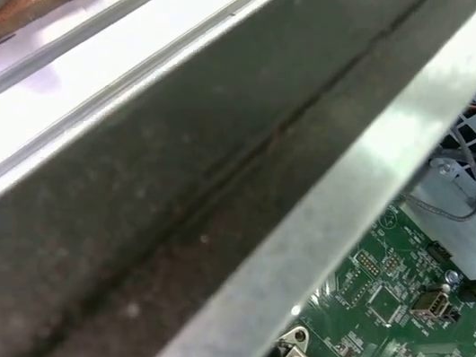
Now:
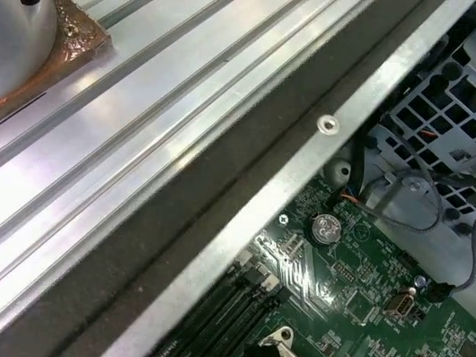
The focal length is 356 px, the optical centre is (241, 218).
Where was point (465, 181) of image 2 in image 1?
out of view
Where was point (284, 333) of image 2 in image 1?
[298, 334]
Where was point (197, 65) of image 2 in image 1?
[200, 15]
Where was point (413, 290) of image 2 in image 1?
[447, 287]
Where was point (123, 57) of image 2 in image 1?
[110, 0]
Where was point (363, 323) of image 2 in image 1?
[388, 324]
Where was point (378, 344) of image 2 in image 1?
[404, 349]
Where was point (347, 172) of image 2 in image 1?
hidden
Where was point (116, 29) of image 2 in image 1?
out of view
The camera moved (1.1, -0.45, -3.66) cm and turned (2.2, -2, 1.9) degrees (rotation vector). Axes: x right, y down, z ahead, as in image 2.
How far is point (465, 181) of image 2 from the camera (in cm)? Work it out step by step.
Same point in image 1: out of view, so can't triangulate
Depth ≈ 23.3 cm
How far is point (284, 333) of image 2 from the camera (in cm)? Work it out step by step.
Same point in image 1: (298, 334)
Lens distortion: small
Without the rotation = (298, 334) rotated by (-2.2, 2, -1.9) degrees = (316, 348)
Shift in x = 316 − 284 = 32 px
Pixels from centre = 316 − 241 = 75 px
Depth = (focal length × move right − pixels from centre × move ahead) ÷ shift = (356 × 1.1 − 75 × (-3.66)) ÷ 32 = (391.6 − (-274.5)) ÷ 32 = 666.1 ÷ 32 = 20.8 cm
